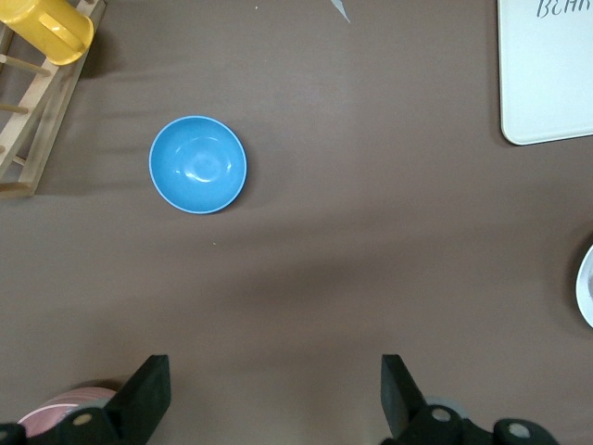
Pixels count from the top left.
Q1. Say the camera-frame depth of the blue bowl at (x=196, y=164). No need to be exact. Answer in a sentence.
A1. In this image, the depth of the blue bowl at (x=196, y=164) is roughly 537 millimeters.

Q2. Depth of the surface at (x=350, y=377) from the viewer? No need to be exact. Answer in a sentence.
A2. The camera depth at the surface at (x=350, y=377) is 628 millimeters.

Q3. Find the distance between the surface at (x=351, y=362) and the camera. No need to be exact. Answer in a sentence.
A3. The surface at (x=351, y=362) appears at a camera distance of 623 millimeters.

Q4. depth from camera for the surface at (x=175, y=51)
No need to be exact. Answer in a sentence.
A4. The distance between the lens and the surface at (x=175, y=51) is 518 millimeters.

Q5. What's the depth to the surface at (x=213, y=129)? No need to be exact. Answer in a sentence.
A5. The surface at (x=213, y=129) appears at a camera distance of 510 millimeters.

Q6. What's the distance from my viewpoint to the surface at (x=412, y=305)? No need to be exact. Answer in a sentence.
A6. The distance between the camera and the surface at (x=412, y=305) comes out to 606 millimeters.

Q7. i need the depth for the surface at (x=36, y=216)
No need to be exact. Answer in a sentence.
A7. The distance from the camera to the surface at (x=36, y=216) is 558 millimeters.

